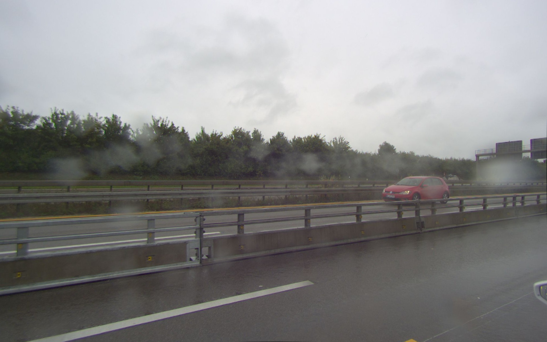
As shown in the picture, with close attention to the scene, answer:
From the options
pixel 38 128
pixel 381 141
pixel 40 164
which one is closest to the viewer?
pixel 40 164

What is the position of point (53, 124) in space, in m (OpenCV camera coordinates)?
(-25.07, -5.21, 31.61)

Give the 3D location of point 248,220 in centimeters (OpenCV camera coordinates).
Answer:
(-85, 142, 873)

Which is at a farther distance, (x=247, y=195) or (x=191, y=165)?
(x=191, y=165)

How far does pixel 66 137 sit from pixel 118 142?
200 inches

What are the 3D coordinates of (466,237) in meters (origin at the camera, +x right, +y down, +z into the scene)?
(5.88, 1.91, 8.63)

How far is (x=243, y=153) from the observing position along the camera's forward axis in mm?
41570

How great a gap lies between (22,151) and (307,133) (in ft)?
122

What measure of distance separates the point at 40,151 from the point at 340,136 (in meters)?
43.8

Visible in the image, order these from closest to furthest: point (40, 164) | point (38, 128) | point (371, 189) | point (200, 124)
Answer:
point (371, 189) < point (40, 164) < point (38, 128) < point (200, 124)

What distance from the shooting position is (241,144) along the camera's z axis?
4069 centimetres

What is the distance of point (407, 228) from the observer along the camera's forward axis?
25.8 feet

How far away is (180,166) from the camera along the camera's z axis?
36341 mm

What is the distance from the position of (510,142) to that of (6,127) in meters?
88.6

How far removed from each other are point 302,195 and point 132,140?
27565 mm

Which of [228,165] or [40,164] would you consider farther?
[228,165]

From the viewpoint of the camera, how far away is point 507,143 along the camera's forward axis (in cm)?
6467

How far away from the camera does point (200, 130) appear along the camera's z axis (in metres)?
39.1

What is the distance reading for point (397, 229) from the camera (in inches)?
281

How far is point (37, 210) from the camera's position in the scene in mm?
9769

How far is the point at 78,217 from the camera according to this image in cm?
883

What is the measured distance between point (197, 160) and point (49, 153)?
15365 mm

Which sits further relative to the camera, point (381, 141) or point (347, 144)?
point (381, 141)
